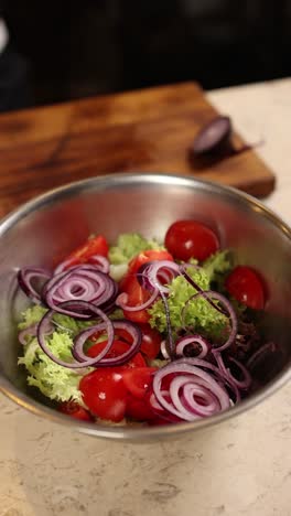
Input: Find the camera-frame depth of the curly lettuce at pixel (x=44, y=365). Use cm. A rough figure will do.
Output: 76 centimetres
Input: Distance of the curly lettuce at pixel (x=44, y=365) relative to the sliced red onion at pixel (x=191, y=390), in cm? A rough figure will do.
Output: 12 centimetres
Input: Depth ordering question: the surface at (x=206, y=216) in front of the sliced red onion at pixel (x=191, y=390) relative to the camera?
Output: No
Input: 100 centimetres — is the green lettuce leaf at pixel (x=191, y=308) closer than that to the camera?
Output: Yes
